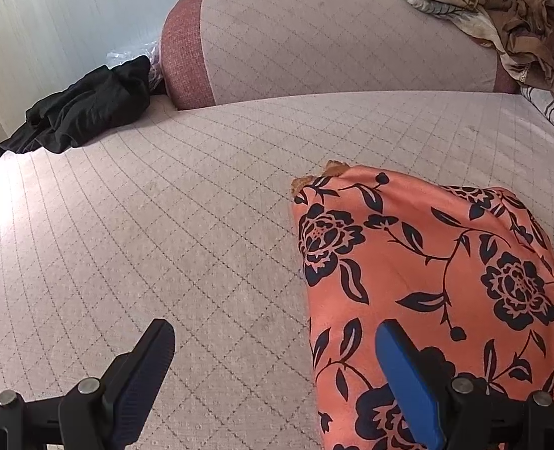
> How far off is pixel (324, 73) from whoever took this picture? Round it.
53 cm
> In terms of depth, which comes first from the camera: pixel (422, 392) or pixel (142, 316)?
pixel (422, 392)
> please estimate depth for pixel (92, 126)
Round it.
46 cm
